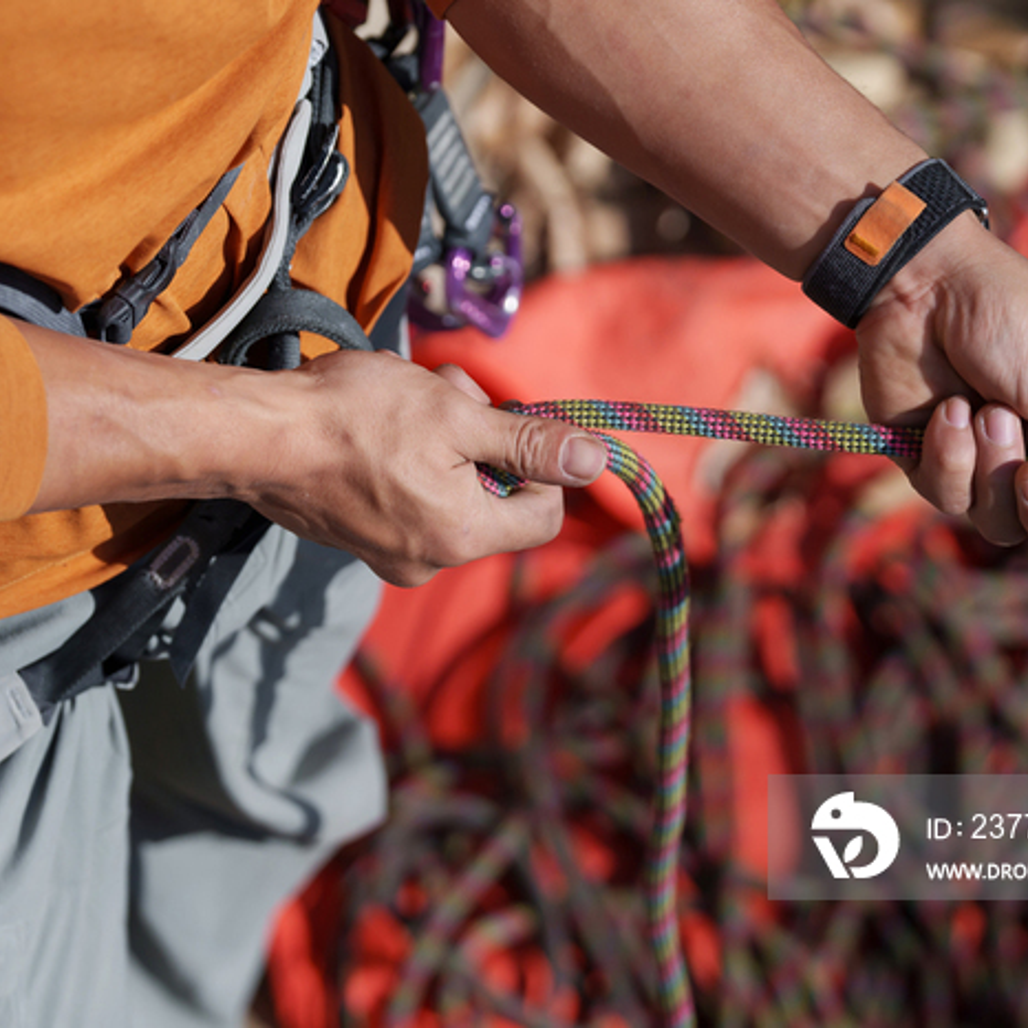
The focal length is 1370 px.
1. Need the farther of the purple carabiner located at [497, 276] and the black wristwatch from the camera. Format: JSON
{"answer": "purple carabiner"}
2. In the real world, how wide is the black wristwatch, in mm? Format: JSON
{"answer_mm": 29}
3. Please tell me how long the black wristwatch is. I need it in mm. Format: JSON
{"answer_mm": 73}
